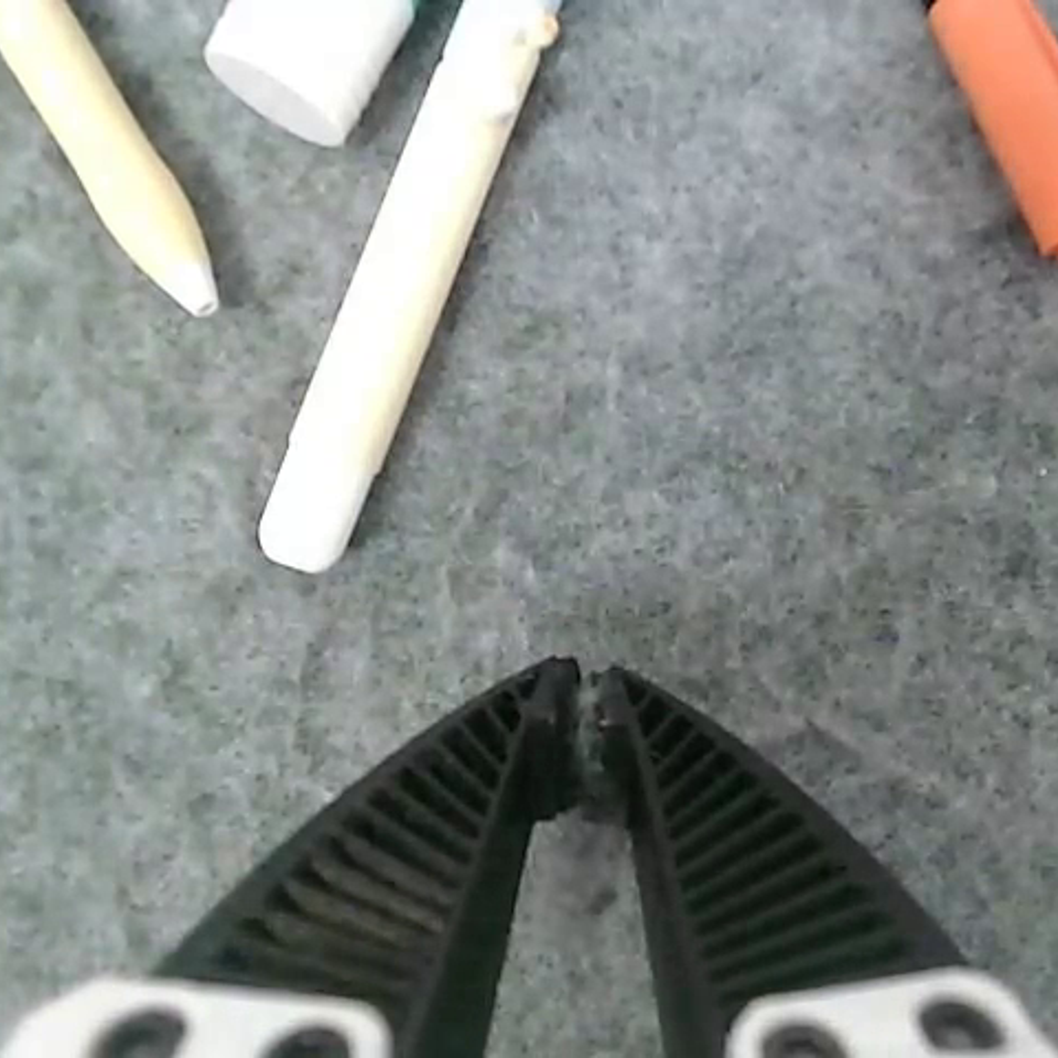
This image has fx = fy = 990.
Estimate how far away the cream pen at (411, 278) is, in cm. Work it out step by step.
Physical size ≈ 1.3 cm
Opposite edges: (360, 258), (448, 293)
Size in pixels = √((448 - 360)² + (293 - 258)²) = 95 px
Distance from the camera = focal length · physical size / size in pixels = 990 · 1.3 / 95 = 13.5 cm
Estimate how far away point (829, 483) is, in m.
0.142
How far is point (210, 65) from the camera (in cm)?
13.7
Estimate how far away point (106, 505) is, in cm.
13.8
